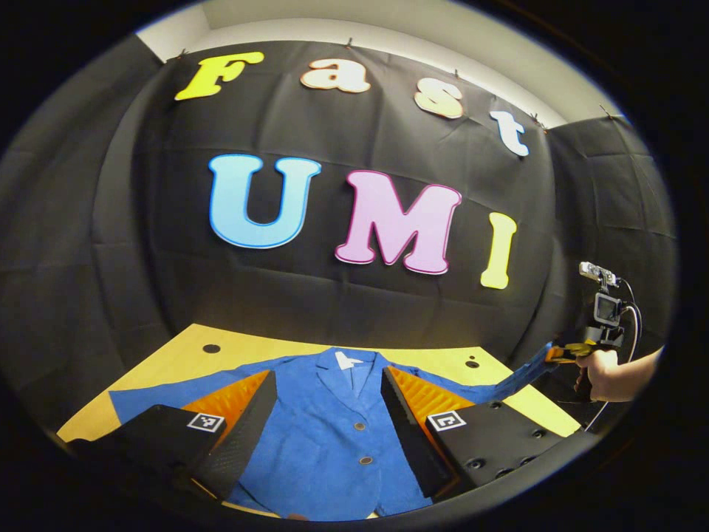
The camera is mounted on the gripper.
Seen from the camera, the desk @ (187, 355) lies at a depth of 19.7 inches.
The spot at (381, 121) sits 26.3 inches from the camera.
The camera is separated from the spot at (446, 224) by 29.6 inches.
